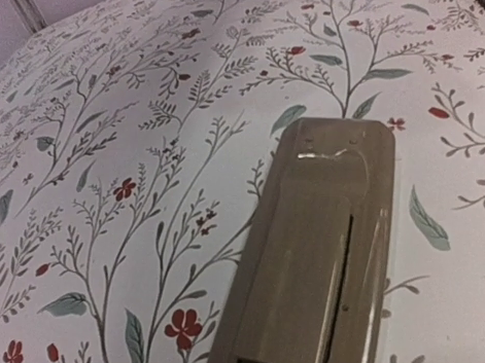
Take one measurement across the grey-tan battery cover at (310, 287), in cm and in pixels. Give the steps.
Actual size: about 4.5 cm
Edges: (236, 269), (381, 305)
Size in pixels = sqrt((381 - 236)^2 + (305 - 269)^2) = 149 px
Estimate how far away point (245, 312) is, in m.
0.098
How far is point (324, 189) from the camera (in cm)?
11.6
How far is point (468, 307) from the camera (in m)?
0.106
